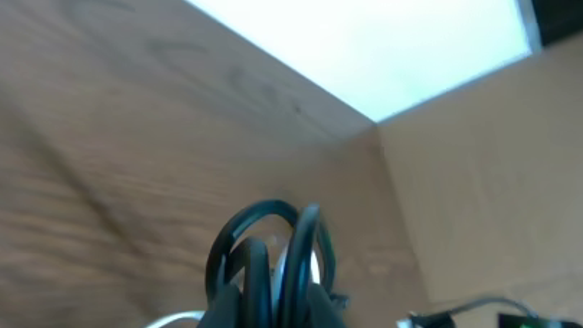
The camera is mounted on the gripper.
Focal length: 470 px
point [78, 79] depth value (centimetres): 39
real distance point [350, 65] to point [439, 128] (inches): 11
